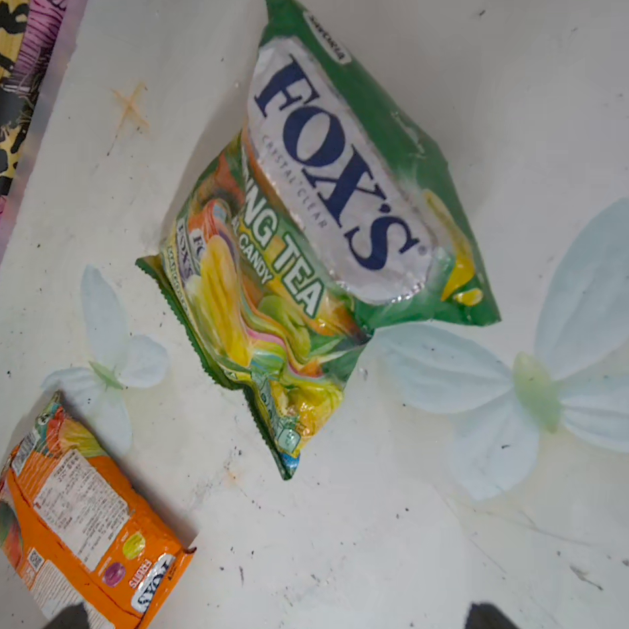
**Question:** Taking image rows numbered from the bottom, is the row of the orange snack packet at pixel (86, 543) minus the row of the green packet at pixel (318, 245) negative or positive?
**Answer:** Negative.

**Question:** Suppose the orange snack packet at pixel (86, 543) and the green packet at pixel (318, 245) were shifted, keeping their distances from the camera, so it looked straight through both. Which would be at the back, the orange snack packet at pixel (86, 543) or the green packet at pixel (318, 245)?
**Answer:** The orange snack packet.

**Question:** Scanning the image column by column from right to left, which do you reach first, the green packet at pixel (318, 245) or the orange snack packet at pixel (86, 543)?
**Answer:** The green packet.

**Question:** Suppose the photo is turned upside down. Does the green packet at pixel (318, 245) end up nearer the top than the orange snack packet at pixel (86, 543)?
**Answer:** No.

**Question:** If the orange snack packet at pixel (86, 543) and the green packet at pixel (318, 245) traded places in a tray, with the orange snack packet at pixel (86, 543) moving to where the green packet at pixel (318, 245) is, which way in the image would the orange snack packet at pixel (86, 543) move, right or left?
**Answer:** Right.

